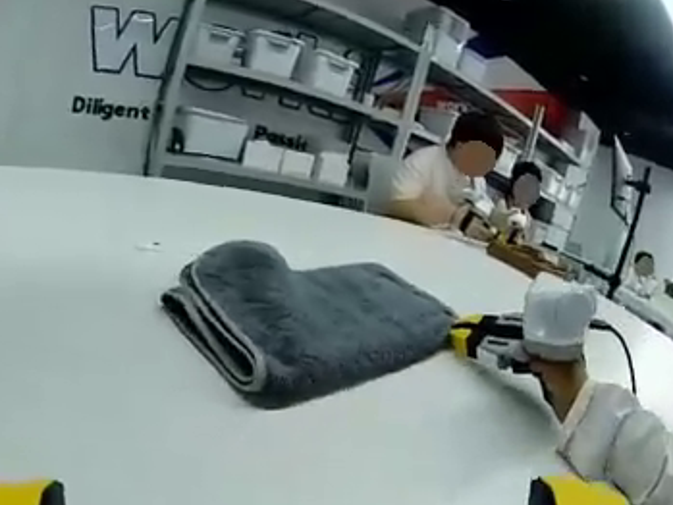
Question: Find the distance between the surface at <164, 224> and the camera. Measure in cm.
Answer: The depth is 62.8cm.

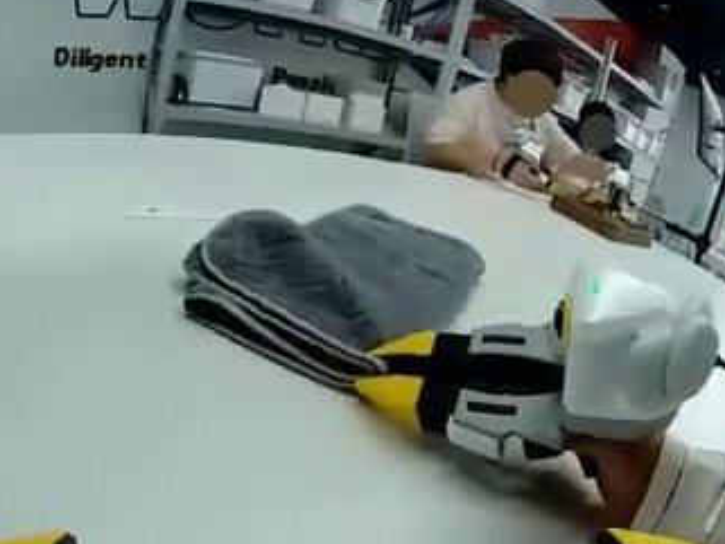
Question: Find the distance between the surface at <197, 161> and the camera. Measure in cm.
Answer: The depth is 82.3cm.

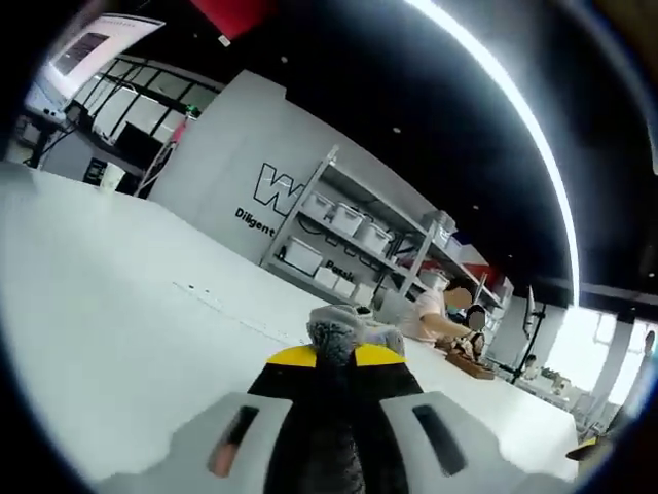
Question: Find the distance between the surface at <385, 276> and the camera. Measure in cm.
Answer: The depth is 317.3cm.

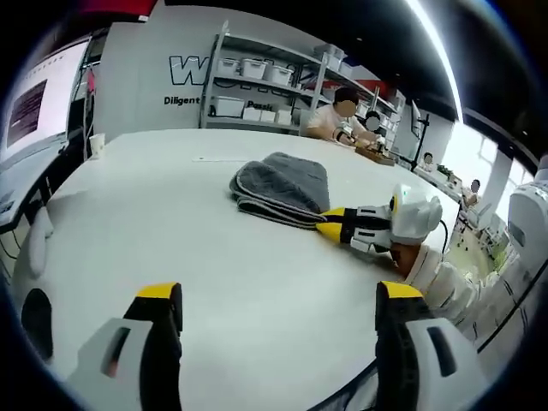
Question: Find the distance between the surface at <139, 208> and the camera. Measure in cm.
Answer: The depth is 25.9cm.

